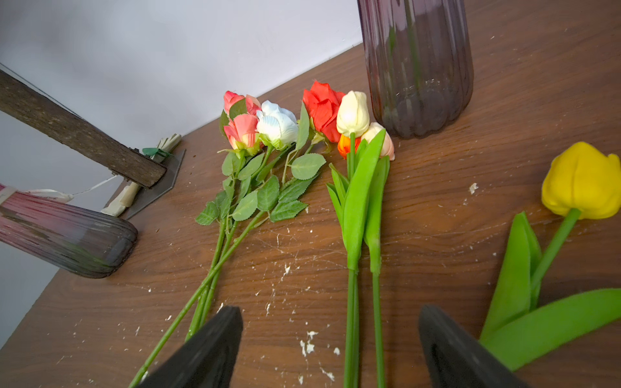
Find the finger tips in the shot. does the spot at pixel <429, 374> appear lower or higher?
lower
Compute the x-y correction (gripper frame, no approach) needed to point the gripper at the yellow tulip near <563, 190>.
14.8 cm to the right and 2.9 cm up
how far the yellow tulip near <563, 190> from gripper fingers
roughly 16.3 cm
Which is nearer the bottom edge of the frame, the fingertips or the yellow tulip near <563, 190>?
the fingertips
